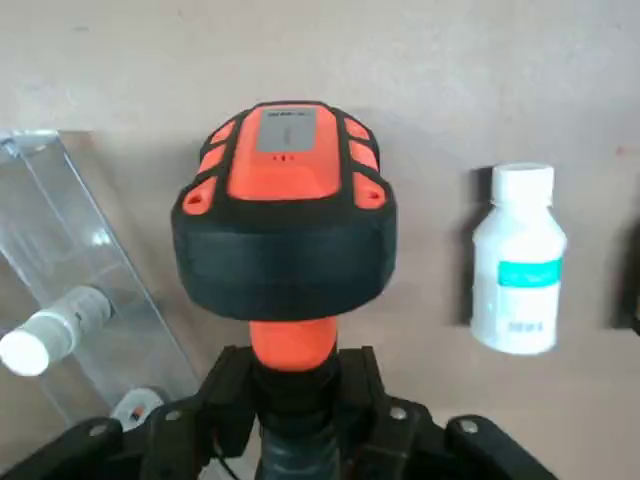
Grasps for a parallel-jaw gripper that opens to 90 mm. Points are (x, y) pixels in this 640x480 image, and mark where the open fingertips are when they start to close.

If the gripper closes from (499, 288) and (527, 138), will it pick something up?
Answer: No

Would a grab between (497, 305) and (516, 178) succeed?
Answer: No

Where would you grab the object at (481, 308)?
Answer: [[431, 266], [581, 252]]

